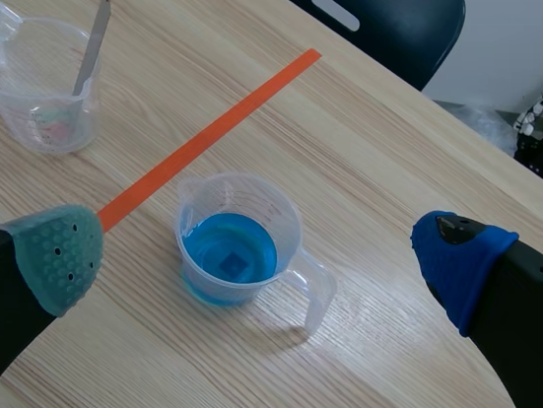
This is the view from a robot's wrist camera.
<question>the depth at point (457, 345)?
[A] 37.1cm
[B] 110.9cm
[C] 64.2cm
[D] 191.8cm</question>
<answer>[A] 37.1cm</answer>
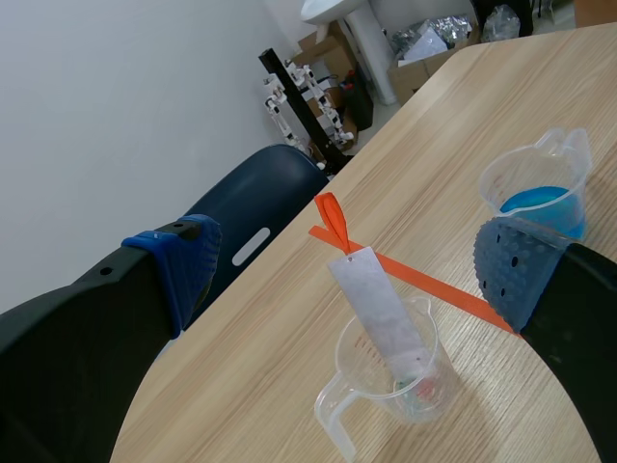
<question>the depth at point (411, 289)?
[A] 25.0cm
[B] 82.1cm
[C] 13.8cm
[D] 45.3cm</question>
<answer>[D] 45.3cm</answer>
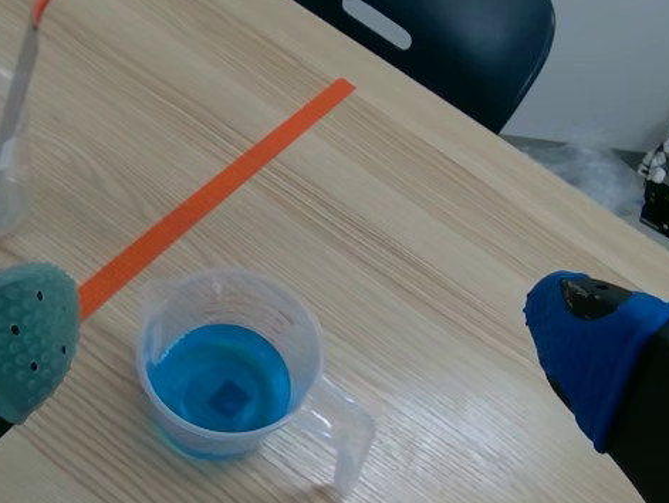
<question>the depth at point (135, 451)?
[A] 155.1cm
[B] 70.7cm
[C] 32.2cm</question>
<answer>[C] 32.2cm</answer>
